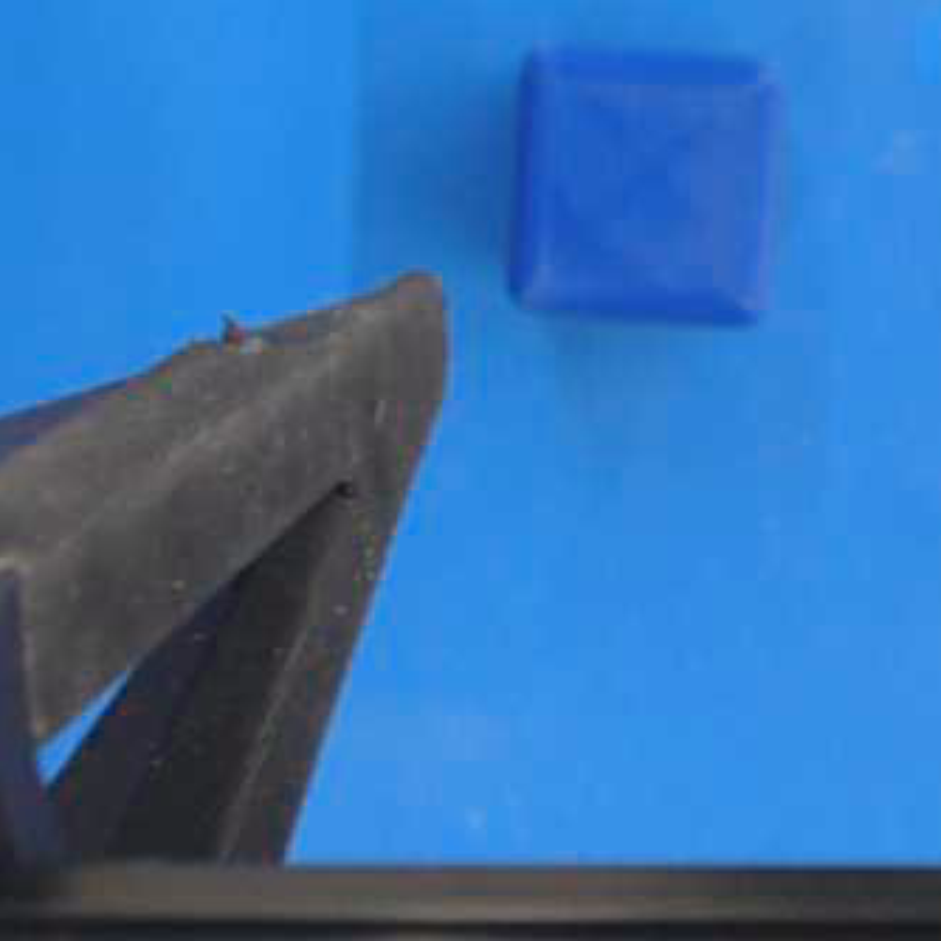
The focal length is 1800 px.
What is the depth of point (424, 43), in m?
0.286
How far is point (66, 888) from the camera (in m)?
0.095
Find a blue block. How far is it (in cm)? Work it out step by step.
Pixel: (649, 150)
Edges: (638, 316), (652, 55)
Apparent size = √((652 − 638)² + (316 − 55)²) = 261 px
Physical size ≈ 3.6 cm
Depth = focal length × physical size ÷ apparent size = 1800 × 3.6 ÷ 261 = 24.8 cm
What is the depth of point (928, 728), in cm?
29.6
